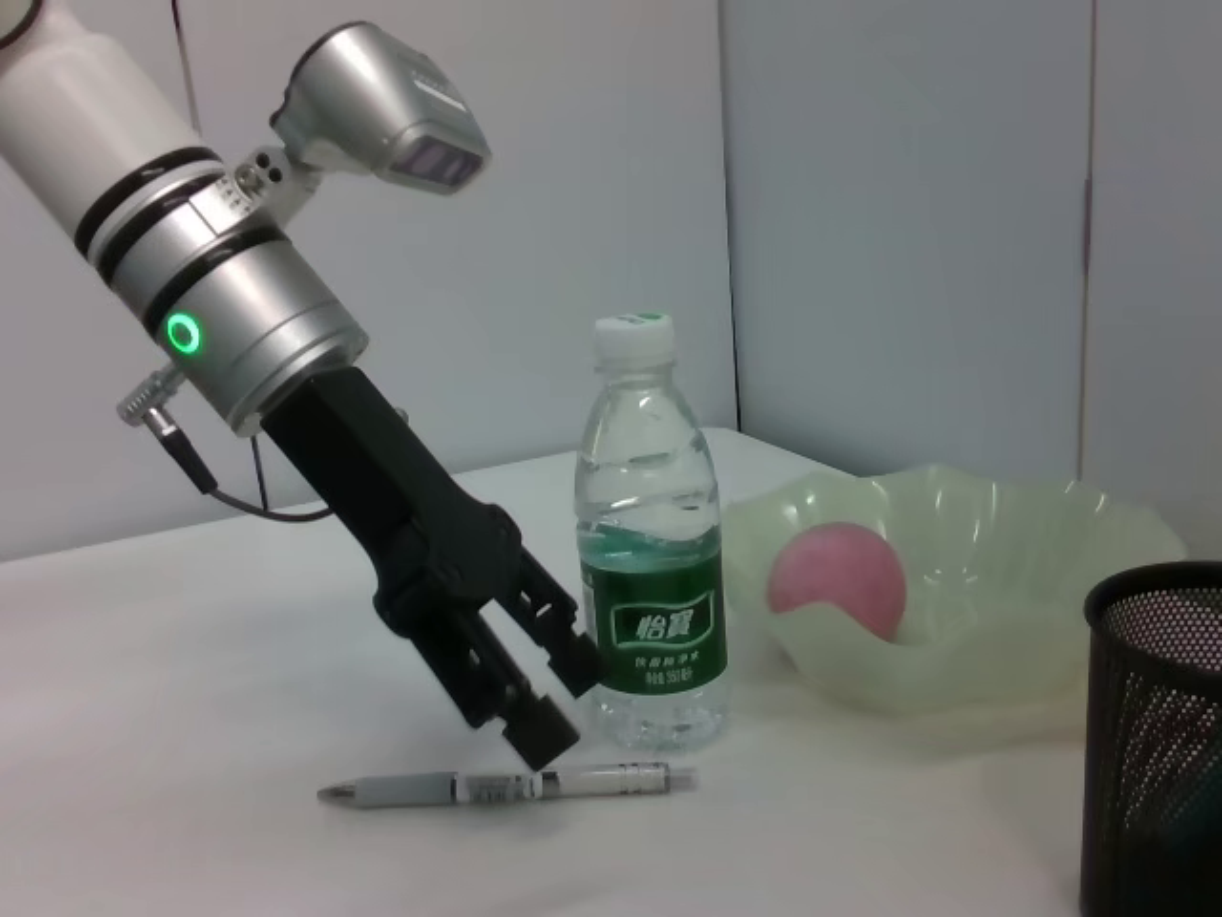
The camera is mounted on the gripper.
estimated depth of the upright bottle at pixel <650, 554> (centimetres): 45.8
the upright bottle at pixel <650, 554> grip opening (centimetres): 5.8
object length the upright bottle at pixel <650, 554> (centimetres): 18.1
